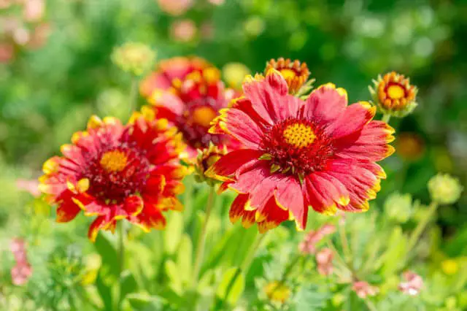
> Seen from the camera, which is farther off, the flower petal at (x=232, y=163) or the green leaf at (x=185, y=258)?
the green leaf
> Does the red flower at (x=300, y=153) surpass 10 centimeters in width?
no
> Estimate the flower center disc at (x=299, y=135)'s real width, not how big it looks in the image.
1.3 centimeters
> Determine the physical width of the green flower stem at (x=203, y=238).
0.3 centimeters
